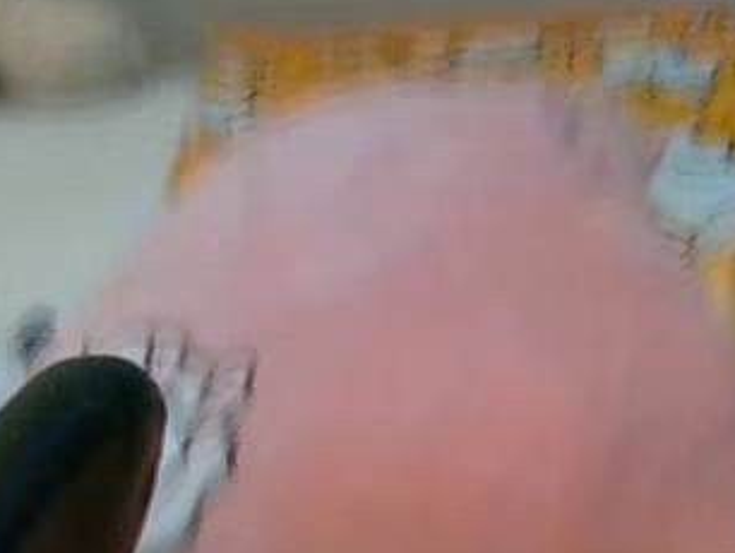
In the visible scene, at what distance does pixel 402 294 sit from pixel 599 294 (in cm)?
5.3

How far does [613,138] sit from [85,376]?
33.1cm

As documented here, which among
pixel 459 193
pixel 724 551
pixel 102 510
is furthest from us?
pixel 459 193

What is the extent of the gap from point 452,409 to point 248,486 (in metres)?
0.049

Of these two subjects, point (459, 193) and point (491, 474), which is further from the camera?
point (459, 193)

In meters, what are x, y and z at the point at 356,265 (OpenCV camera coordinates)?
(-0.003, -0.002, 0.277)

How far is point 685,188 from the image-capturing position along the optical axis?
716mm

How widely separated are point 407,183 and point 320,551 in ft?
0.487

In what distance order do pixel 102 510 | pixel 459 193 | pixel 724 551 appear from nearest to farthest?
pixel 102 510, pixel 724 551, pixel 459 193

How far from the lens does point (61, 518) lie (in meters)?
0.077

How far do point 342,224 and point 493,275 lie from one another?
2.13 inches

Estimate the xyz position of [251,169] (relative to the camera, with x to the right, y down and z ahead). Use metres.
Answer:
(-0.043, -0.038, 0.362)

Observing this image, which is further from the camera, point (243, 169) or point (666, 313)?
point (243, 169)

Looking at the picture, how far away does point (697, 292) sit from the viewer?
28.1 cm

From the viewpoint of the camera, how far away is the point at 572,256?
28.1 cm

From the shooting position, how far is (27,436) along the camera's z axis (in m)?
0.082

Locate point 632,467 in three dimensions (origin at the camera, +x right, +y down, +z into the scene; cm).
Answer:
(5.7, 4.1, 20.7)

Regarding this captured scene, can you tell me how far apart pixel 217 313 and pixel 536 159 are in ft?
0.430

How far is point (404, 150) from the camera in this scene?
34.6 centimetres

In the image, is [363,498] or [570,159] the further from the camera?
[570,159]

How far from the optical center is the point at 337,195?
31.7 centimetres

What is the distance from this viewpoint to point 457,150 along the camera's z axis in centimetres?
34.3

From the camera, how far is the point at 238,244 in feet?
0.993
